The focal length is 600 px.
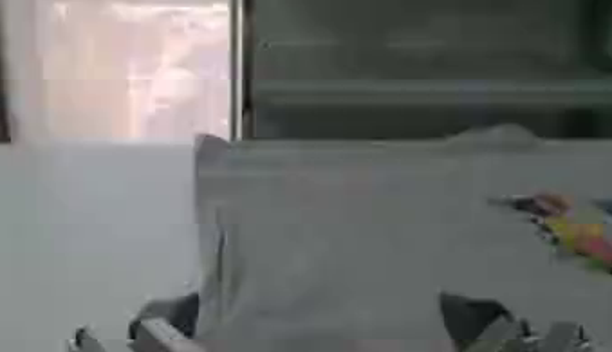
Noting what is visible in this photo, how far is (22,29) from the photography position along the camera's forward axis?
65.17 inches

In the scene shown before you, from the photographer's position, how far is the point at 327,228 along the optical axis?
1.324 feet

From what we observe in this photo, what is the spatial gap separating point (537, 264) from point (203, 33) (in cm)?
146.4

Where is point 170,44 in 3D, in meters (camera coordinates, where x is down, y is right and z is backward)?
(-0.379, -0.390, -1.692)

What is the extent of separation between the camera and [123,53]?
5.570 feet

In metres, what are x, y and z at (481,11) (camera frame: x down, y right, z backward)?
(-0.352, 0.374, -1.275)

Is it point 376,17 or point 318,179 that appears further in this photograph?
point 376,17

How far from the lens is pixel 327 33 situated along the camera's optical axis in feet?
4.20

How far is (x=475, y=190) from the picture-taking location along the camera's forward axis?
458 millimetres

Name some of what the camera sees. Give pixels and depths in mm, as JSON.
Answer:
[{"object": "shirt", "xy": [484, 253], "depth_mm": 373}]

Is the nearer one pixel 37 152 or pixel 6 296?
pixel 6 296

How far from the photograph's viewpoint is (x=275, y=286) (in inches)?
13.50

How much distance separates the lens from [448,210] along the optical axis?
1.403 ft

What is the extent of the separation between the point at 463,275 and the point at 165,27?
4.885 feet

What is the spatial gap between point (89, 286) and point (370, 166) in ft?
0.82

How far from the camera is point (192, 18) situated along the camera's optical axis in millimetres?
1667

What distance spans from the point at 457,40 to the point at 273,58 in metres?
0.40

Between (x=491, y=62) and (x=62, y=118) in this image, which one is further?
(x=62, y=118)
